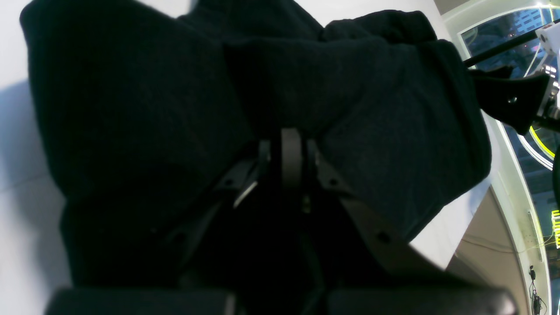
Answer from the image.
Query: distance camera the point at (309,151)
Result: 10.3 cm
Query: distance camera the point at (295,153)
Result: 10.0 cm
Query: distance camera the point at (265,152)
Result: 10.2 cm
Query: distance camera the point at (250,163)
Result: 9.6 cm
